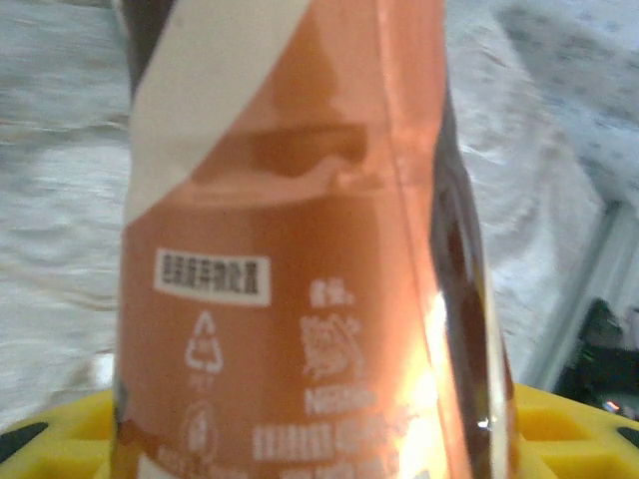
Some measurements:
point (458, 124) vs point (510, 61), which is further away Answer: point (510, 61)
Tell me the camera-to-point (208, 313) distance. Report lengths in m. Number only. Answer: 0.054
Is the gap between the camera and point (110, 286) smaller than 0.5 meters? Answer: Yes.
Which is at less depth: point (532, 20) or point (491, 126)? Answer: point (491, 126)
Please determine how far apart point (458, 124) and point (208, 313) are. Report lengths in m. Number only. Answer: 0.431
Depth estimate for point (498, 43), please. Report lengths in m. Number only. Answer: 0.501
